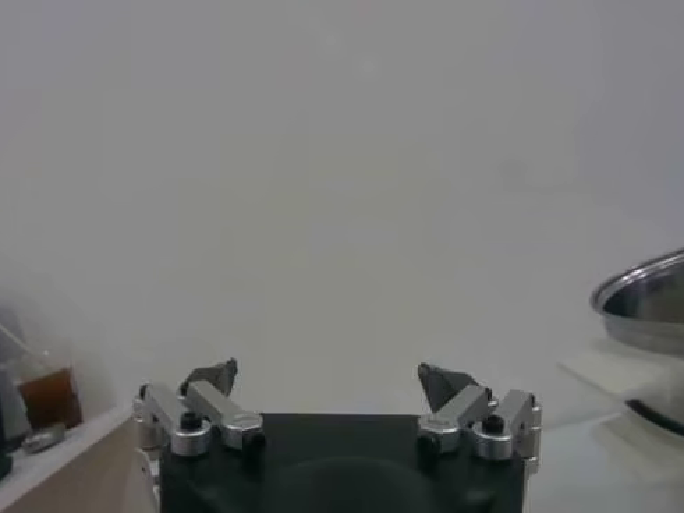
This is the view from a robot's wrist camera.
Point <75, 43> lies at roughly 66 centimeters from the camera.
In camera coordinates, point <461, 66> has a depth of 63 centimeters.
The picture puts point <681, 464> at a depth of 28 centimeters.
